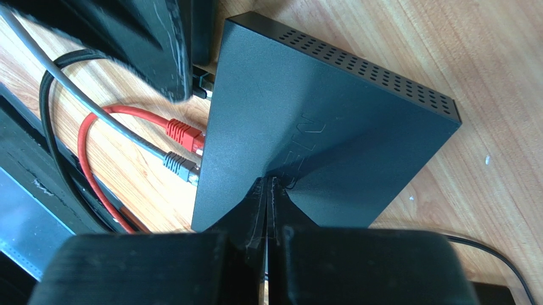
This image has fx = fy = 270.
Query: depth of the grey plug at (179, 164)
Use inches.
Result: around 7.5 in
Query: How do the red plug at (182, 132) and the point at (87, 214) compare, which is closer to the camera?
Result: the red plug at (182, 132)
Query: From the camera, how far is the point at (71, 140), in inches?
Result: around 10.2 in
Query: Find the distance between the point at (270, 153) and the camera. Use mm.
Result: around 139 mm
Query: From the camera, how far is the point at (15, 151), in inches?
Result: around 12.3 in
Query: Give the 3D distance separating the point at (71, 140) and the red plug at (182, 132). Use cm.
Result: around 15.9 cm
